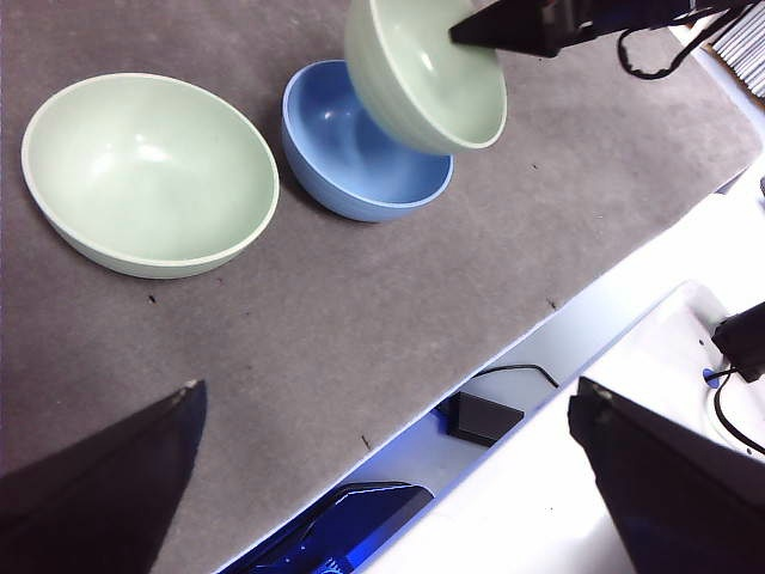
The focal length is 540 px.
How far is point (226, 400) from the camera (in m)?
0.322
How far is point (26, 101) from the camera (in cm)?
36.1
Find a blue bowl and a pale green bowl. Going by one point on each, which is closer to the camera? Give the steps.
Blue bowl: at (365, 176), depth ≈ 45.1 cm
Pale green bowl: at (150, 173), depth ≈ 36.3 cm
Comparison: 36.3 < 45.1
Closer to the camera: pale green bowl
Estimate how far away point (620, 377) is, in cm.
46.7
